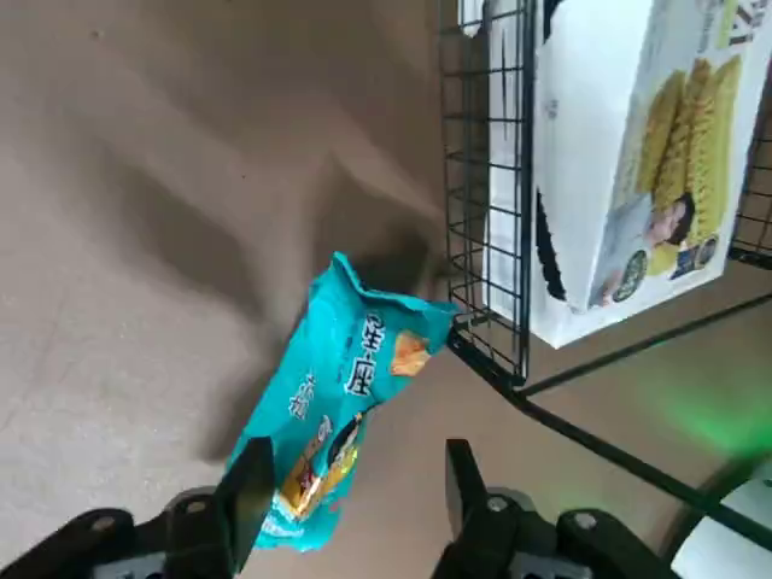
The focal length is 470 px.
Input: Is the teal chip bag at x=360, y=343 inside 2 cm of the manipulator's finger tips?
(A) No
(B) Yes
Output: (A) No
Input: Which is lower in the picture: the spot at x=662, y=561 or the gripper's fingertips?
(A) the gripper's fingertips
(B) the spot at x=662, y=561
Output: (B) the spot at x=662, y=561
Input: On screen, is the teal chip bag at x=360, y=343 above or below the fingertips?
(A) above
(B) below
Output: (A) above
